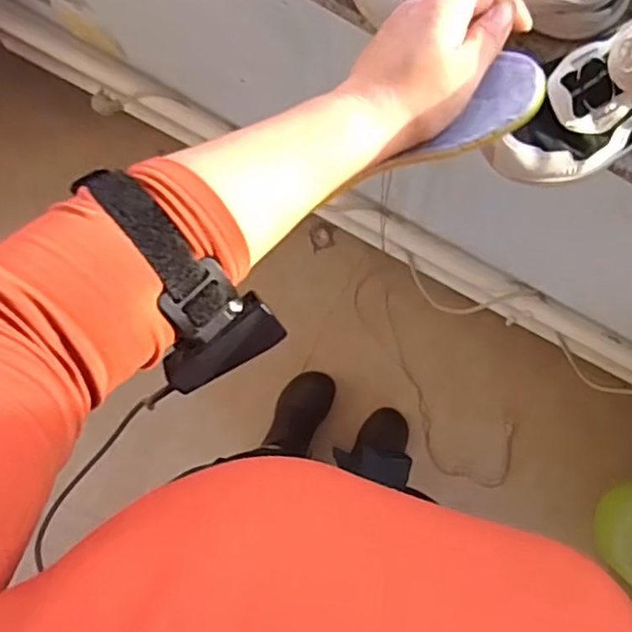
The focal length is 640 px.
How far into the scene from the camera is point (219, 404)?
4.392 feet

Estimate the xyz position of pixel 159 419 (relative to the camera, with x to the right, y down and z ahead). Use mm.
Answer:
(-296, 210, 1295)

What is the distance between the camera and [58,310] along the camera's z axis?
0.291 metres

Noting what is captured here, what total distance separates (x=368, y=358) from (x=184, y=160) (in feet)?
3.423

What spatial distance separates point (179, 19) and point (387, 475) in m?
0.798

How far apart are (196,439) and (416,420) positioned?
0.446 metres

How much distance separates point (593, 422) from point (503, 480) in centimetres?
22.6

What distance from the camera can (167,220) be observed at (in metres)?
0.317

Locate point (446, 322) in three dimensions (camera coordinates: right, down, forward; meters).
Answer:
(0.273, 0.019, 1.298)

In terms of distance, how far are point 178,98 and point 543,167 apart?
2.601 ft

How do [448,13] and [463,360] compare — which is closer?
[448,13]

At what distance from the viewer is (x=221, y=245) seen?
330 millimetres

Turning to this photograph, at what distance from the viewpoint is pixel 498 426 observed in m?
1.298

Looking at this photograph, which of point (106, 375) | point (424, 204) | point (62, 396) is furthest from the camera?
point (424, 204)

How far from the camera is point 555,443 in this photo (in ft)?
4.163

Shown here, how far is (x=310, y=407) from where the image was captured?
1.301 meters

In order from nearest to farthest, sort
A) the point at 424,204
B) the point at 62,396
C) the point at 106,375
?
the point at 62,396
the point at 106,375
the point at 424,204

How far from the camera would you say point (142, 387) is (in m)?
1.304

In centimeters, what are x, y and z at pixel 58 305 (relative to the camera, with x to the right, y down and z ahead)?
(-10.5, -0.2, 29.0)

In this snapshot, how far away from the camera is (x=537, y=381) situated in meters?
1.271

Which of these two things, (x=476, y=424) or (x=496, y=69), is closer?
(x=496, y=69)

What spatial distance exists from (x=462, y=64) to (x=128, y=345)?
0.230 m

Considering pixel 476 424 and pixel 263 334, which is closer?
pixel 263 334
